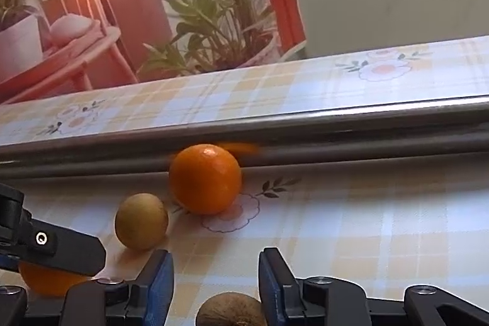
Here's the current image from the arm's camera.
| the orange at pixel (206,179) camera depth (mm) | 228 |
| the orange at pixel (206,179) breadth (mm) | 37 |
